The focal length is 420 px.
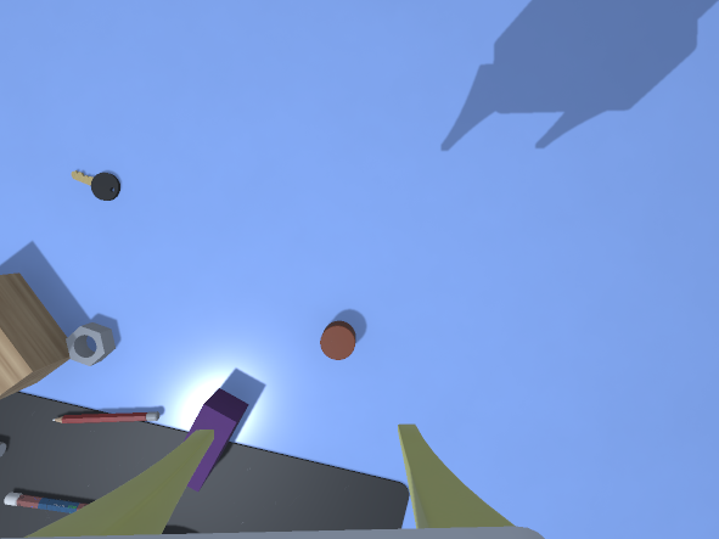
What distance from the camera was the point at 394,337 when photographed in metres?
0.379

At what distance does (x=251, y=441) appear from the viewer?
39.0cm

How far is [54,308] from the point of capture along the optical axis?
0.383 m

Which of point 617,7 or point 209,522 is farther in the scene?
point 209,522

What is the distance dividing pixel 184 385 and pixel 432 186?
0.288 m

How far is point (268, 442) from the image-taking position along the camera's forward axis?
0.389 metres

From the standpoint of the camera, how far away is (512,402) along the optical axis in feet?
1.252

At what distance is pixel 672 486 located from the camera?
1.264 feet

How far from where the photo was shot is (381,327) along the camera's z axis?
37.8 centimetres

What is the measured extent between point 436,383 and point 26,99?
17.50 inches

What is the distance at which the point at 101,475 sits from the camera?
39.3cm

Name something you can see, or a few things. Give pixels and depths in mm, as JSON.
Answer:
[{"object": "nut", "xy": [82, 348], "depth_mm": 377}, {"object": "block", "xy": [223, 422], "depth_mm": 348}, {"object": "key", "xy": [100, 184], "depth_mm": 369}, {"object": "cylinder", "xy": [338, 340], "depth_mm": 359}, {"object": "pencil", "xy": [108, 417], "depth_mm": 380}]

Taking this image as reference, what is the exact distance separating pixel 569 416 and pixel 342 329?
0.218m

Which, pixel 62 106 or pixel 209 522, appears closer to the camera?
pixel 62 106

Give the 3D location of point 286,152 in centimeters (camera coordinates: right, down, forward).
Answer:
(-6.4, -10.2, 36.7)

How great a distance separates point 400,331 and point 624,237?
207mm

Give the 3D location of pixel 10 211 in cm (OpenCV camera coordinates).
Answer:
(-31.8, -5.3, 37.6)
